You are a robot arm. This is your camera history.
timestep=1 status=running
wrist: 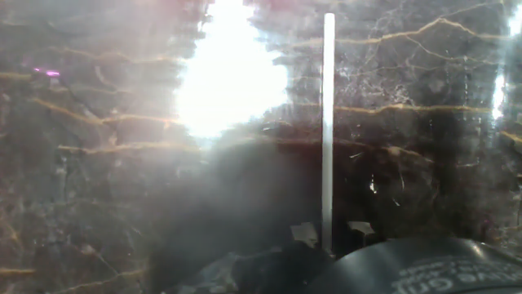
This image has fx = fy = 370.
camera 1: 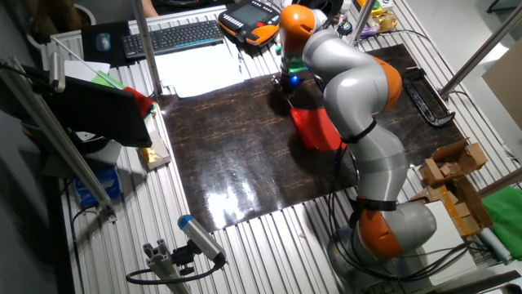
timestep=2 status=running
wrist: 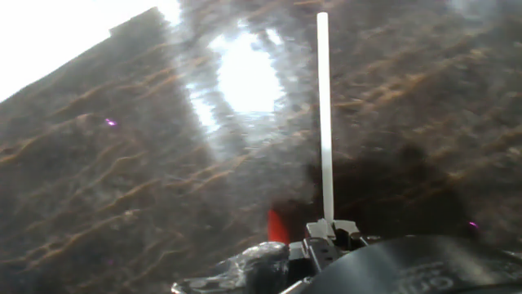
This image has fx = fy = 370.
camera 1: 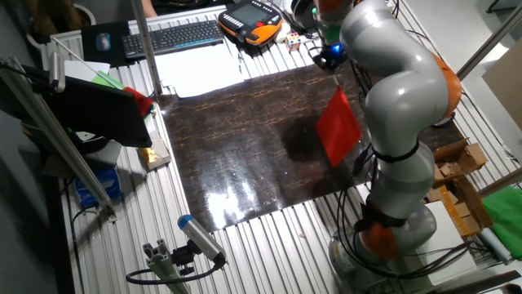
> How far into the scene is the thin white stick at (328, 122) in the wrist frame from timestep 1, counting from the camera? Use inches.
8.1
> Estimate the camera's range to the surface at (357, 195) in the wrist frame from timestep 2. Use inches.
20.2
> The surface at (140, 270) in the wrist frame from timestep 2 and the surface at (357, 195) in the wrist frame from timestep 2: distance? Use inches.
12.7
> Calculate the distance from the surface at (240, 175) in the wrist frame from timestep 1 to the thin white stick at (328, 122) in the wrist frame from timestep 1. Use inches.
2.3
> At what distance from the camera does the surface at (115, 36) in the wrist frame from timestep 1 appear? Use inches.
7.7
